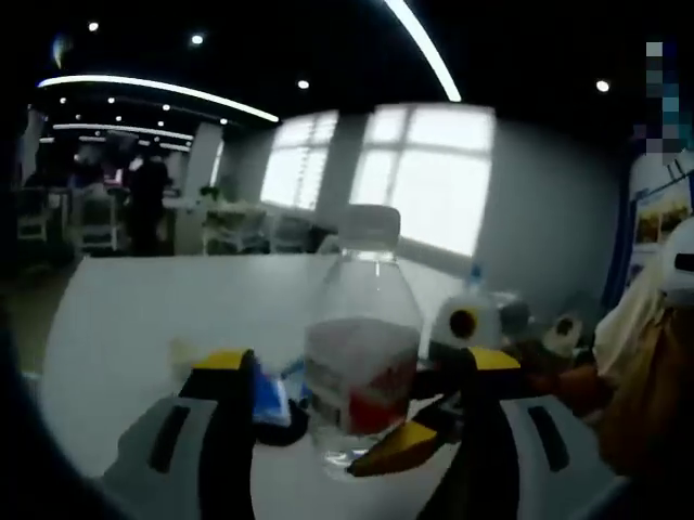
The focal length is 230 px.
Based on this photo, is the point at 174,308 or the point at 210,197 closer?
the point at 174,308

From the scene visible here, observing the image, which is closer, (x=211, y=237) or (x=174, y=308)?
(x=174, y=308)

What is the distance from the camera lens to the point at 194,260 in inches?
33.58

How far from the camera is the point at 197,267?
799mm

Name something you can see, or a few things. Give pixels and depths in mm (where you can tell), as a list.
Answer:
- white table [141,314]
- blue packet [271,395]: 319 mm

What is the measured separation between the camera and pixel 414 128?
8.193 feet

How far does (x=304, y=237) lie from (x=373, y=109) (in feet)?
6.744

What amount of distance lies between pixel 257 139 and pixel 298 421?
5614 mm

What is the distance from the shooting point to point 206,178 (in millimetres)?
4346

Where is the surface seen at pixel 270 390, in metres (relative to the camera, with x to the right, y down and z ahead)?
(-0.150, 0.239, 0.331)

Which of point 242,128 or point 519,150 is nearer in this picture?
point 519,150

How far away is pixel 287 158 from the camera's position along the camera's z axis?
386.4cm

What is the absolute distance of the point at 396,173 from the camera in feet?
8.806

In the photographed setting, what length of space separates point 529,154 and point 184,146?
6480mm

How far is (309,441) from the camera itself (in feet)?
0.887

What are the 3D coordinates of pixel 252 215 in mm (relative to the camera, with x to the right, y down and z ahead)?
(-1247, -465, 2531)

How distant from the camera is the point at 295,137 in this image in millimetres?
3767

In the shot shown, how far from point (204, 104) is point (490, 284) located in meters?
5.875
